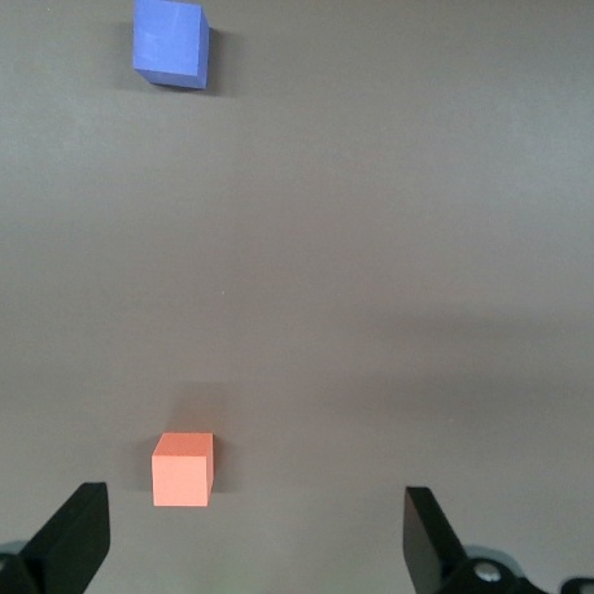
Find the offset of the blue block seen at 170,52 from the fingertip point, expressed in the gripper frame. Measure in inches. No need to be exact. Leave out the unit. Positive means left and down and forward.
+4, -10, +13

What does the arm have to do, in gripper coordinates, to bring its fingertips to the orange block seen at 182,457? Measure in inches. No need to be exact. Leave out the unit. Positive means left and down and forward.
+4, +6, +15

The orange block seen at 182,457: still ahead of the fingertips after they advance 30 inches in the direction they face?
no

